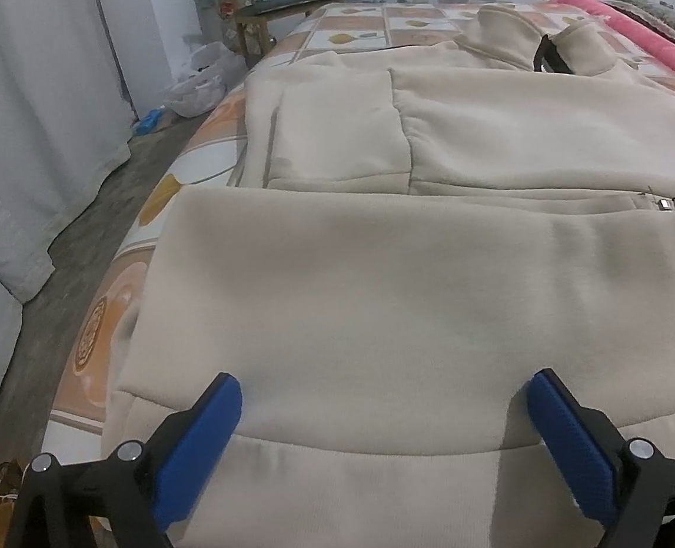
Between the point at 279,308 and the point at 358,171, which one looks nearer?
the point at 279,308

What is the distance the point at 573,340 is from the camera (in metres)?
0.100

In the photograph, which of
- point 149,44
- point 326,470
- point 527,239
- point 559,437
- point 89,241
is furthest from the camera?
point 149,44

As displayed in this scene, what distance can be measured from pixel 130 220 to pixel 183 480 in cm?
116.0

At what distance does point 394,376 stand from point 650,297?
10.5 cm

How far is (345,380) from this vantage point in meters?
0.110

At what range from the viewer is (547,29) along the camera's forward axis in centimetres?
40.7

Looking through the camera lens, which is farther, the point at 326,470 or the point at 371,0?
the point at 371,0

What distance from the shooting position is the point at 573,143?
0.563 feet

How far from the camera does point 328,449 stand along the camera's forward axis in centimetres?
10.0

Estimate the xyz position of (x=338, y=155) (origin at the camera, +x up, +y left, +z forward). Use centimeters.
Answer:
(5.3, 0.0, 15.7)

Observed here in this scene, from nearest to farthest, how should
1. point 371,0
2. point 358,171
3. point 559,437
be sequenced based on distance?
point 559,437
point 358,171
point 371,0

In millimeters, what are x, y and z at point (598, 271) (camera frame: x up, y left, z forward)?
(1, -98, 111)

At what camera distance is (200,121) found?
1379 millimetres

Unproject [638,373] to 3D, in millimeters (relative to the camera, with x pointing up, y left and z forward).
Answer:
(-34, -100, 87)

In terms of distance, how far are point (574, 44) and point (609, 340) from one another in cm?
30.2

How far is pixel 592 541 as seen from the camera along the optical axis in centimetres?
6.6

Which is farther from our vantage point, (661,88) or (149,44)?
(149,44)

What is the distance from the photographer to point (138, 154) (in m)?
1.301

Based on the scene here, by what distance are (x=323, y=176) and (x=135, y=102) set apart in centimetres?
186.7

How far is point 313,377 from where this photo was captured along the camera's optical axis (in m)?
0.111

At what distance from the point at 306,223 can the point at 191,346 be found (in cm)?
6.2

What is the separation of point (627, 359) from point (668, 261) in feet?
0.177
